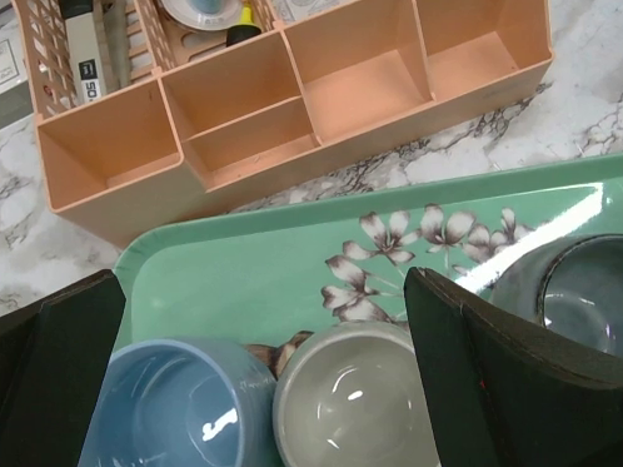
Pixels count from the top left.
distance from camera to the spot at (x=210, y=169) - 346 mm
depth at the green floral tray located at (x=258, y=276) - 335 mm
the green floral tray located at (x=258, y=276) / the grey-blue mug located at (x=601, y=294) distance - 207 mm
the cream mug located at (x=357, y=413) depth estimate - 299 mm
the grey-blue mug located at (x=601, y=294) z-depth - 286 mm
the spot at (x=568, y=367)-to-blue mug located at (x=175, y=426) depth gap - 235 mm
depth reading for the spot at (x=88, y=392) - 122 mm
